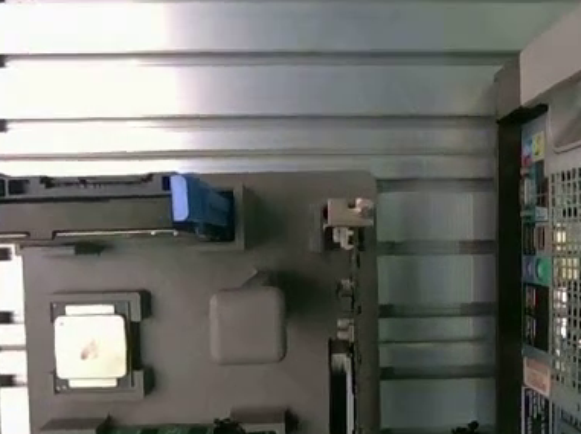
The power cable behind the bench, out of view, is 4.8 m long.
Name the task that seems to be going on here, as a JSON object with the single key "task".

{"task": "assembling or taking apart a computer"}

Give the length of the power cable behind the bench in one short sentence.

The power cable is 4.8 m long.

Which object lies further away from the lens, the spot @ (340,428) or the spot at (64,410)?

The spot at (64,410)

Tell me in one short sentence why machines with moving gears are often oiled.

Oil reduces friction and wear between the moving parts.

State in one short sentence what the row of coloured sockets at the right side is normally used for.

It is used for plugging in cables from other devices.

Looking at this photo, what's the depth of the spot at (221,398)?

14.5 inches

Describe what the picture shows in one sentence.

A dark grey holder with computer parts and a blue piece sits on a ridged metal surface, with part of a computer case at the right.

